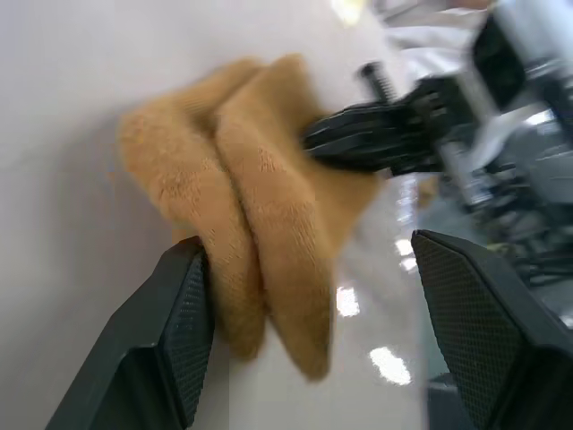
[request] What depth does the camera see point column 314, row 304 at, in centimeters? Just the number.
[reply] 8.9
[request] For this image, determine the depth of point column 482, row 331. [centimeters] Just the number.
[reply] 6.6
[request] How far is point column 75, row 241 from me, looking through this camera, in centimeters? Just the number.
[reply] 8.2
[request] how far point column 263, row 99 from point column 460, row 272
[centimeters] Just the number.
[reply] 11.2
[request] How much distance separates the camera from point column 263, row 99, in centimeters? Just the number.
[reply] 15.5
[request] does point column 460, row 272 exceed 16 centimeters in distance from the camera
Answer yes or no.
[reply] no
